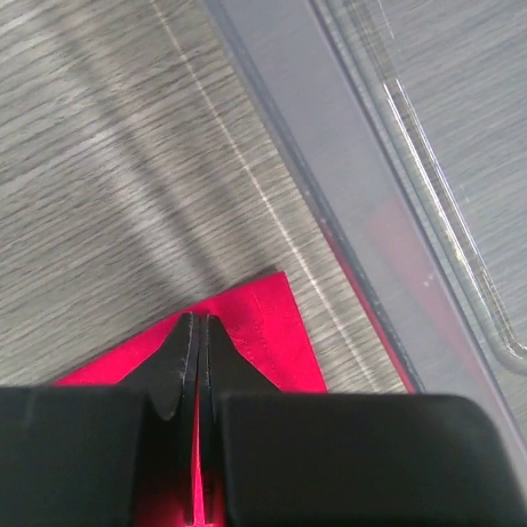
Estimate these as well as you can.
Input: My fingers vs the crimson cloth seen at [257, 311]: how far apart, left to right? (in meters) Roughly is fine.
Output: right 0.02 m
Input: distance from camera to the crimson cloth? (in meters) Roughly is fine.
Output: 0.15 m
